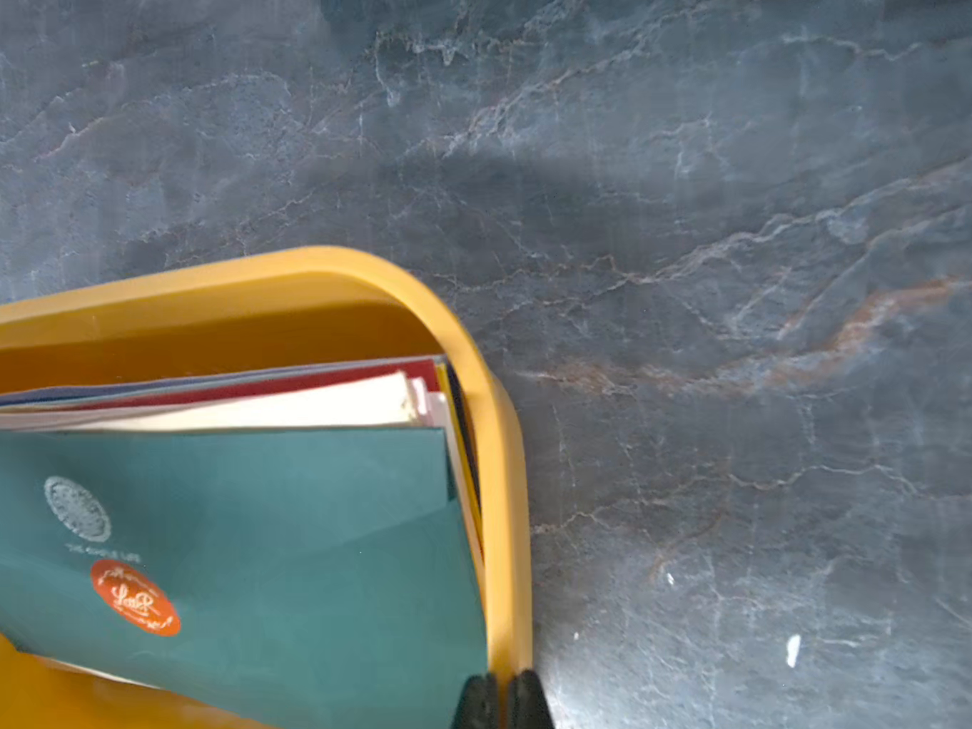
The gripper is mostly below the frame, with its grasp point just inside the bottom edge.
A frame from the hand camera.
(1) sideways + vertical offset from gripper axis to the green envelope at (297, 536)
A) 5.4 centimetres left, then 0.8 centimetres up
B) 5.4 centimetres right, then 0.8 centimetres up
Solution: A
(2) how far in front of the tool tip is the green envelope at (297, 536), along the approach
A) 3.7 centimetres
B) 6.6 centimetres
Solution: A
